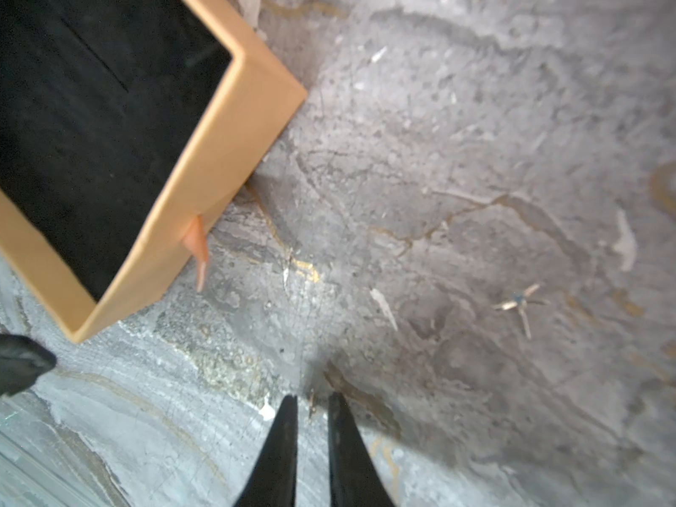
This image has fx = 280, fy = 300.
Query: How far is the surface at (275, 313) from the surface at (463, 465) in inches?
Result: around 3.0 in
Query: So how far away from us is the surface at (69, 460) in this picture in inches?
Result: around 6.8 in
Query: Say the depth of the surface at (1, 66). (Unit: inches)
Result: around 2.8 in
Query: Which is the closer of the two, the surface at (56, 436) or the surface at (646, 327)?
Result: the surface at (646, 327)
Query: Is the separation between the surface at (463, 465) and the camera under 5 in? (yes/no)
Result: yes
